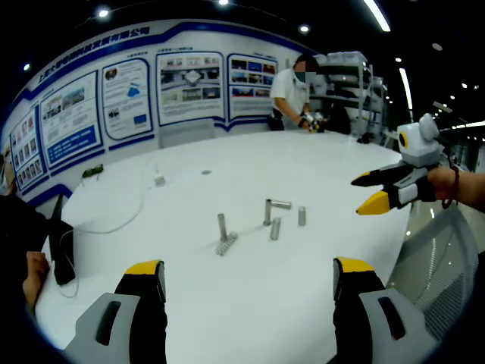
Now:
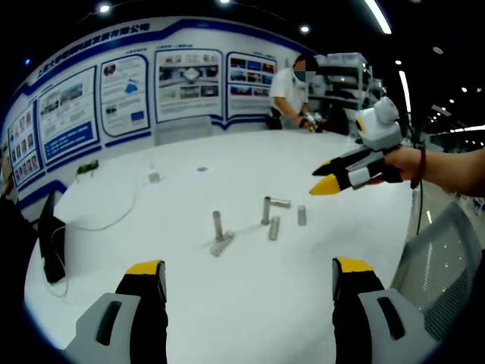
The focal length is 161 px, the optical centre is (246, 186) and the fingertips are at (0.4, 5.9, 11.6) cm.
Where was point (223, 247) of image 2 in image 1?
[227, 247]
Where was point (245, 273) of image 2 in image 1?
[248, 271]
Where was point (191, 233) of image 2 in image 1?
[196, 234]
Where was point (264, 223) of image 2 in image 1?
[266, 224]
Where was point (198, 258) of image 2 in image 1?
[202, 259]
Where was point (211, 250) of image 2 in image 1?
[216, 250]
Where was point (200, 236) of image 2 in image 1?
[205, 237]
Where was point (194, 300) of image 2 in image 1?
[199, 297]
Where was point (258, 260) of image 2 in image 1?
[260, 259]
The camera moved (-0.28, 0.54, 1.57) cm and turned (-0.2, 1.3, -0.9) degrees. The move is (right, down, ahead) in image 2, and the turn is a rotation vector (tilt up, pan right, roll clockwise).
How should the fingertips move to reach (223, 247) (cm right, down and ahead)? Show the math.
Same point in image 1: (227, 247)
Lens distortion: small
With the camera's turn undone = (227, 247) rotated by (0.2, -1.3, 0.9) degrees = (222, 246)
Parallax in x = 222 - 223 = -1 px, too small to triangulate
Depth by eye ~ 25.3 cm
Right of the camera ~ -3.8 cm
Down from the camera ~ 10.3 cm
From the fingertips = (right, down, depth) - fingertips = (-3.8, 10.3, 25.3) - (0.4, 5.9, 11.6) = (-4.2, 4.4, 13.7) cm
Would the fingertips close on that exact spot? no
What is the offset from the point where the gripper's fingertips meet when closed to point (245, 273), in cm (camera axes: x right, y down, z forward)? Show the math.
Same point in image 1: (248, 271)
Lens distortion: small
With the camera's turn undone = (248, 271) rotated by (0.2, -1.3, 0.9) degrees = (243, 270)
Parallax in y = 270 - 273 = -3 px, too small to triangulate
Depth by eye ~ 20.9 cm
Right of the camera ~ 0.0 cm
Down from the camera ~ 12.6 cm
From the fingertips = (right, down, depth) - fingertips = (0.0, 12.6, 20.9) - (0.4, 5.9, 11.6) = (-0.4, 6.7, 9.3) cm
Would the fingertips close on that exact spot? no
